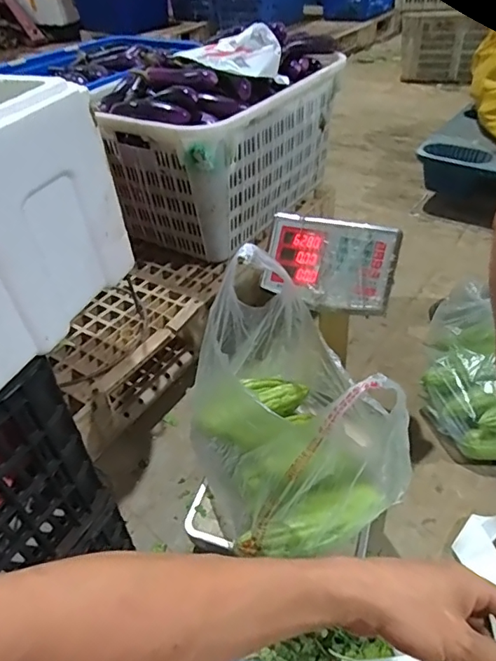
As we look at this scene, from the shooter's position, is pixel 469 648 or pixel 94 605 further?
pixel 469 648

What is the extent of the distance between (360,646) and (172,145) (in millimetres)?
989

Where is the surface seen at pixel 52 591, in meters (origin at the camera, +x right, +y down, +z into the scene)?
(-0.114, 0.151, 0.279)

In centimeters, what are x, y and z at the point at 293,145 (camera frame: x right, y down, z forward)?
(12.0, -49.1, 127.5)

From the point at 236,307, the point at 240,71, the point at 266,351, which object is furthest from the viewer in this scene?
the point at 240,71

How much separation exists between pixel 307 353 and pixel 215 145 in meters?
0.525

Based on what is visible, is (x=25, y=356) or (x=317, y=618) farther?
(x=25, y=356)

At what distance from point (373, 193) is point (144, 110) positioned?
3.368 feet

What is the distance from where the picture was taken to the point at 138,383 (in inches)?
43.89

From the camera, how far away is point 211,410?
0.772m

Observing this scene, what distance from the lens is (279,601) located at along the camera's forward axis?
1.064 feet

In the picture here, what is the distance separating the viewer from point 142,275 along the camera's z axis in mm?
1249

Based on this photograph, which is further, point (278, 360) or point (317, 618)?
point (278, 360)

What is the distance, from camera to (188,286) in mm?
1203

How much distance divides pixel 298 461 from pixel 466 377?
0.514 meters

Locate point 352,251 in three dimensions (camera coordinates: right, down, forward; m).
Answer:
(0.186, -0.142, 0.859)

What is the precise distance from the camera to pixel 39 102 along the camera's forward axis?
0.404 metres

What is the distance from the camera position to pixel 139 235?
1324mm

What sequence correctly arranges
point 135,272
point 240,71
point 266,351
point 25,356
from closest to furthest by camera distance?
point 25,356
point 266,351
point 240,71
point 135,272

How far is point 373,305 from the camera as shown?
0.848 m

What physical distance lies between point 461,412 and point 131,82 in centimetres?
108.2

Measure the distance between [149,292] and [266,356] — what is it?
1.566 feet

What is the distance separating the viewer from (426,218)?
1.688 meters
